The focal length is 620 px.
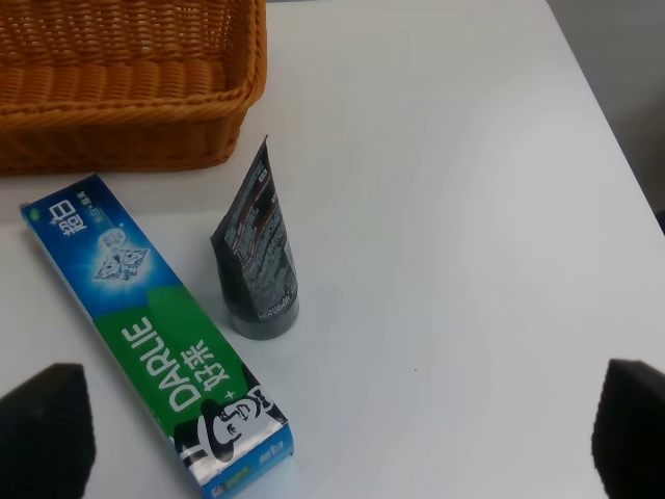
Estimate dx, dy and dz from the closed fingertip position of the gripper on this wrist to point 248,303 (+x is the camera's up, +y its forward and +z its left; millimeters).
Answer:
(2, 246, 53)

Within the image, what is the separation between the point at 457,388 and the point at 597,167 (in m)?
0.23

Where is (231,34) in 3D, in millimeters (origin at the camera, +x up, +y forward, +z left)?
(188, 541, 85)

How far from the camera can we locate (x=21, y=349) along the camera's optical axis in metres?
0.41

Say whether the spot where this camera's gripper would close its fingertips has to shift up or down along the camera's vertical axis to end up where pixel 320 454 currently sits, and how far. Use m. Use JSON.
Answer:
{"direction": "down", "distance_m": 0.087}

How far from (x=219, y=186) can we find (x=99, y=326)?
0.16 meters

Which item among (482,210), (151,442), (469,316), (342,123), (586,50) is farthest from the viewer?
(586,50)

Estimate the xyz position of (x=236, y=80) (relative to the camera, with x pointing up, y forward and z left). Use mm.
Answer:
(138, 500, 75)

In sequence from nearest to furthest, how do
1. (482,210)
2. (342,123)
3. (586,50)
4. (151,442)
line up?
1. (151,442)
2. (482,210)
3. (342,123)
4. (586,50)

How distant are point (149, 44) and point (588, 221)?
39.5 centimetres

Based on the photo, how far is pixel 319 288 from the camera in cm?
43.7

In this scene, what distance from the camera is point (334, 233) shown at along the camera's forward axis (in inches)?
18.36

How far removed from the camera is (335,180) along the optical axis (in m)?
0.50

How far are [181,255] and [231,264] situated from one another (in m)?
0.14

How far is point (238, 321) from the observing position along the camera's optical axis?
393 millimetres

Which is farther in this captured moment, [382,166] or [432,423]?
[382,166]

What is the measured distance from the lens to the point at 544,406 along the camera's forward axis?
38.7cm

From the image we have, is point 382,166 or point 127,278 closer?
point 127,278

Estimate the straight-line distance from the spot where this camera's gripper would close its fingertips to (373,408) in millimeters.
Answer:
275

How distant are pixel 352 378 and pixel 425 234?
0.13m

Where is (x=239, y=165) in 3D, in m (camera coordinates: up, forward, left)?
(0.071, 0.507, 0.074)

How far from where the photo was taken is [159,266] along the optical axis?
0.40 meters

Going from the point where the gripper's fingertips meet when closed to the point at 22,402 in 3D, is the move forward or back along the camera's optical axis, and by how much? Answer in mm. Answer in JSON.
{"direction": "back", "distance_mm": 26}

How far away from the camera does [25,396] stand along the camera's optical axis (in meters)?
0.10

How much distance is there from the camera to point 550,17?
630mm

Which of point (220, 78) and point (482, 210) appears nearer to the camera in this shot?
point (482, 210)

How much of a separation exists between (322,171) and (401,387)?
0.636 feet
